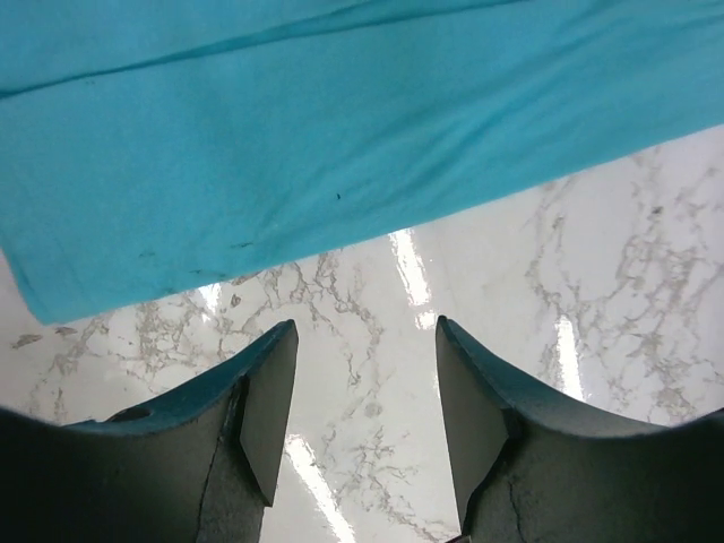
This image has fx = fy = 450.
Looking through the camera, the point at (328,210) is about 25.4 centimetres away.
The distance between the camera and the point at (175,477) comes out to 5.9 centimetres.
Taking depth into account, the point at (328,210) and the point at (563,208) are 15.9 centimetres apart.
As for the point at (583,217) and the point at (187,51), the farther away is the point at (583,217).
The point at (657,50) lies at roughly 26.9 centimetres from the camera.
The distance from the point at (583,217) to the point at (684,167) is 8.4 centimetres.
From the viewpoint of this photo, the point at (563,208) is 29.5 centimetres away.
